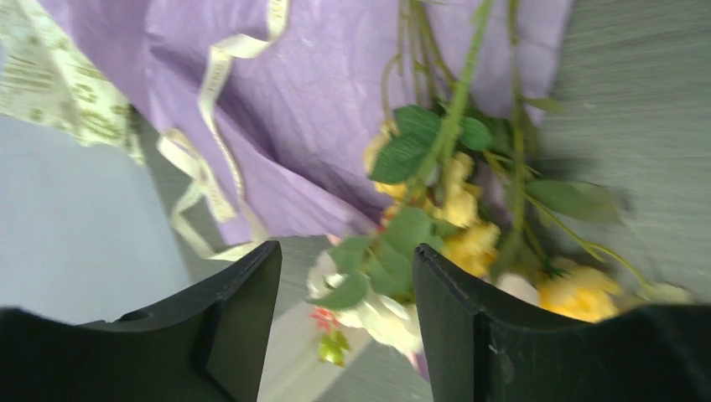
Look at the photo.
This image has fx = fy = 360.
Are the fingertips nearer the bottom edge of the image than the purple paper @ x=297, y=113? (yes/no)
Yes
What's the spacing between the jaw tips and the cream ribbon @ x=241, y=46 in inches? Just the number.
11.8
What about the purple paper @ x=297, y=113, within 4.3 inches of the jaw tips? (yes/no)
No
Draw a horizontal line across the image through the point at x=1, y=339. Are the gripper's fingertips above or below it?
Above
